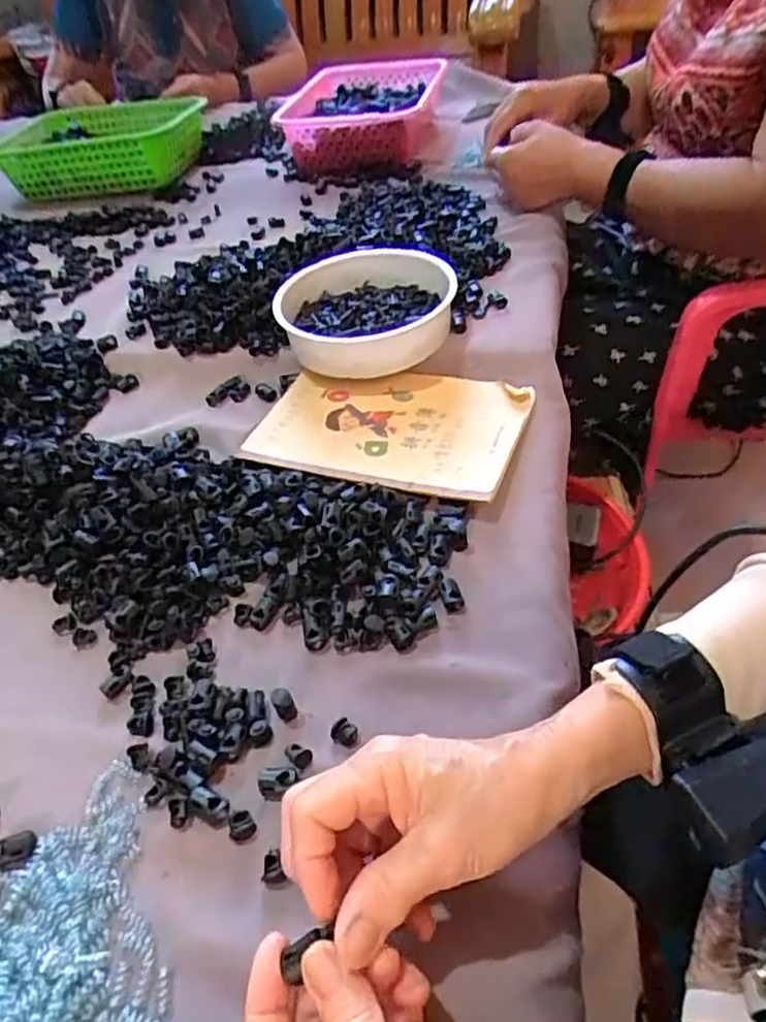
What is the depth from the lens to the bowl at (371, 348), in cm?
61.7
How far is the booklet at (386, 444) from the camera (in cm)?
53.2
